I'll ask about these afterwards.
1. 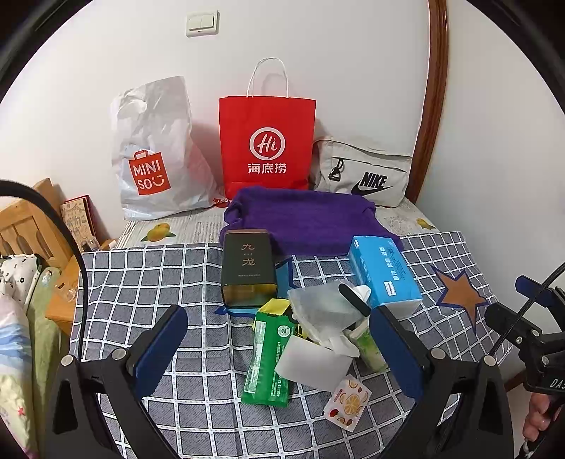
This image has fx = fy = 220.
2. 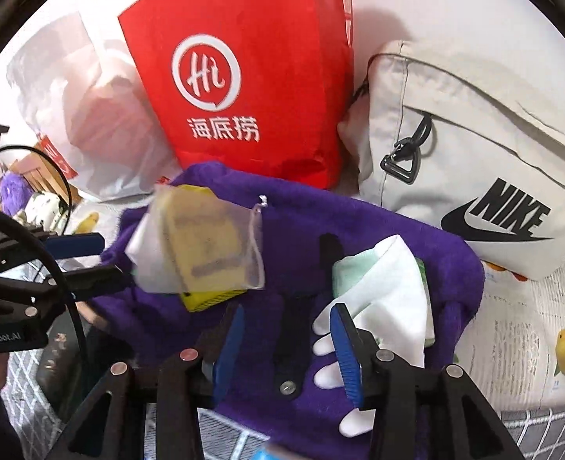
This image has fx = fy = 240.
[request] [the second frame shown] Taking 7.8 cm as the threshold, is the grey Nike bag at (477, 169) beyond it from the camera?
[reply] Yes
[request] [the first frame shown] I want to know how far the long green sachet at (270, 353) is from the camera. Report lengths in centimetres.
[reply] 25.2 cm, roughly.
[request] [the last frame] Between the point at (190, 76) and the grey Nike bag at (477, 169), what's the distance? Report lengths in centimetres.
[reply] Roughly 27.8 cm.
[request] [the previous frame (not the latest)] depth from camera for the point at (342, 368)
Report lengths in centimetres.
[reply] Depth: 22.0 cm.
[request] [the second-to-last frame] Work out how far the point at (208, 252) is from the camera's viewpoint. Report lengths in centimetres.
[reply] Its depth is about 39.3 cm.
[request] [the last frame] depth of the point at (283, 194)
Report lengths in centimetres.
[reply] 25.2 cm.
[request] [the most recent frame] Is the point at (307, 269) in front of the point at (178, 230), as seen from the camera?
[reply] No
